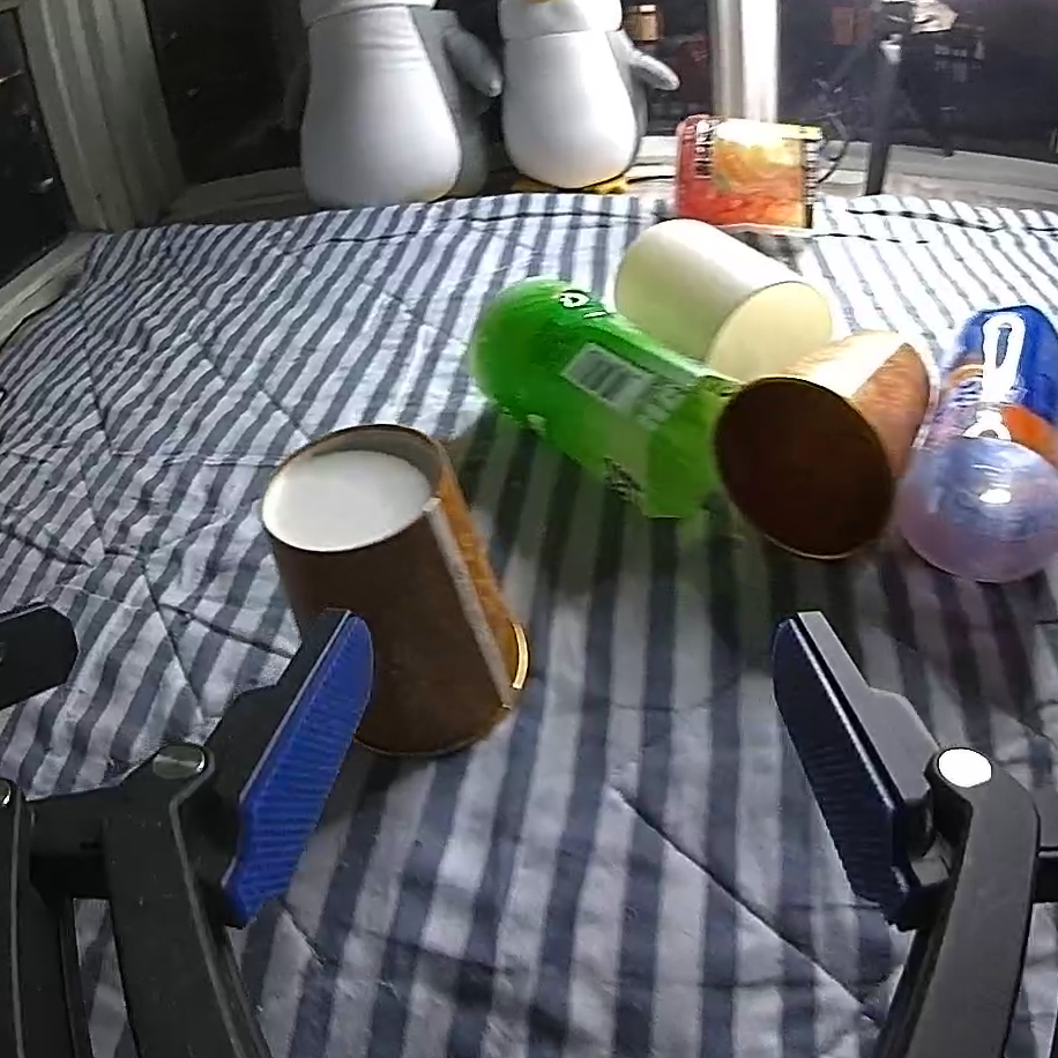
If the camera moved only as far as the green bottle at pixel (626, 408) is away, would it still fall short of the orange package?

yes

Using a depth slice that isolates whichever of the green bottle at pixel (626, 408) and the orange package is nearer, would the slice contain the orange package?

no

